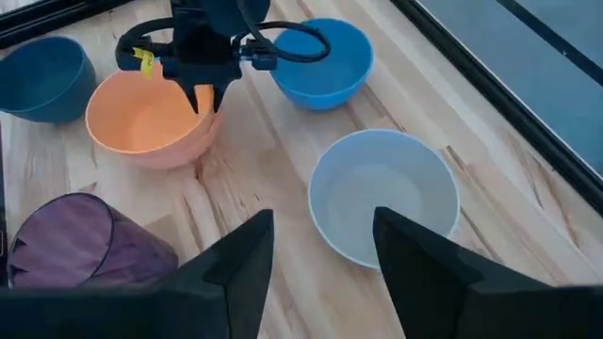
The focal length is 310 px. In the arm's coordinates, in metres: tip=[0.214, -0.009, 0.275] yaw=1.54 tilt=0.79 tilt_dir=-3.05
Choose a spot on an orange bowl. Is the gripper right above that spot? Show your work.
Orange bowl: pixel (145, 125)
Going straight down, the gripper lands at: (338, 280)
Offset right in the image ≈ -0.281 m
Offset up in the image ≈ 0.224 m
Image right, in the arm's axes = (cos(yaw), sin(yaw)) = (cos(1.54), sin(1.54)) = (0.031, 1.000)
Image up, in the arm's axes = (-sin(yaw), cos(yaw)) = (-1.000, 0.031)
Move = offset right * image right + offset up * image up = -0.281 * (0.031, 1.000) + 0.224 * (-1.000, 0.031) = (-0.233, -0.274) m
Goal = tip + move = (0.214, -0.009) + (-0.233, -0.274) = (-0.019, -0.283) m
Length of the move = sqrt((-0.233)^2 + (-0.274)^2) = 0.360 m
Lined up (within 0.02 m)? 0.360 >= 0.02, so no
